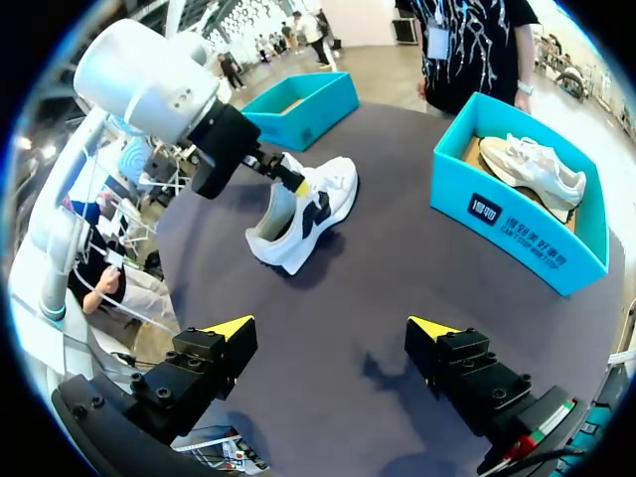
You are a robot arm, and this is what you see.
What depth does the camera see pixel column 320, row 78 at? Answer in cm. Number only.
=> 60.5
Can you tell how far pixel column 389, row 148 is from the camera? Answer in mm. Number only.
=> 490
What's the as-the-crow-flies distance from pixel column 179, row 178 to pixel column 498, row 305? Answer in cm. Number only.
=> 339.8
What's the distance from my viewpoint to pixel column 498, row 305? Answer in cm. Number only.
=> 26.2
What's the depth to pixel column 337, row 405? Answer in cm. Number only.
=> 27.7
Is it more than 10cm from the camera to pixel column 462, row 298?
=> yes
